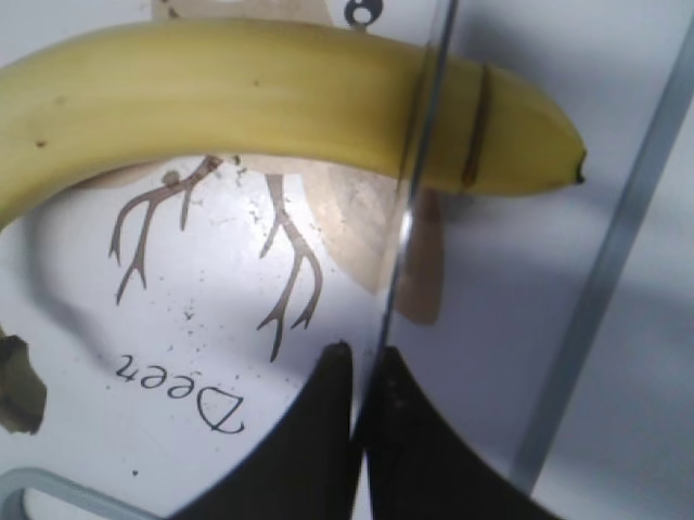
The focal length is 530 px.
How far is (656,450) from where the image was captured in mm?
165

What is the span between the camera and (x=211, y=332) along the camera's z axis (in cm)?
16.8

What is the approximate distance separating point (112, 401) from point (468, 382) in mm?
115

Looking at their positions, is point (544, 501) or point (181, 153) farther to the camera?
point (544, 501)

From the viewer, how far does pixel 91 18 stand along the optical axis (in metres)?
0.16

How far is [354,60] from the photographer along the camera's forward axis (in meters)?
0.12

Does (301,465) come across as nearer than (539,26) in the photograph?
Yes

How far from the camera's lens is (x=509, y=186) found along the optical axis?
0.13 meters

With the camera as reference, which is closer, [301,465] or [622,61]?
[301,465]

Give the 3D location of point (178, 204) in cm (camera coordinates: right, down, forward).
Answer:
(-5.3, -1.2, 16.4)

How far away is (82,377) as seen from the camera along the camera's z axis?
17.5cm

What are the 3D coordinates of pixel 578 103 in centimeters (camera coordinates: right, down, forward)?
(6.4, -3.9, 15.1)

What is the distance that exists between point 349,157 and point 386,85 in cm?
1.9

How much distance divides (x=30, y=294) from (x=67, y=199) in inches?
1.33

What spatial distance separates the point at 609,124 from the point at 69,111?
0.470ft

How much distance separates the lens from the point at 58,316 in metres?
0.17

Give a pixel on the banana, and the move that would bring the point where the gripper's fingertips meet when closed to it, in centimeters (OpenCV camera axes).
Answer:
(248, 98), offset (-2.6, -6.7, 0.7)

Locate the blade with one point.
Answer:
[407, 216]

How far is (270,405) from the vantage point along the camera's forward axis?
0.17 m
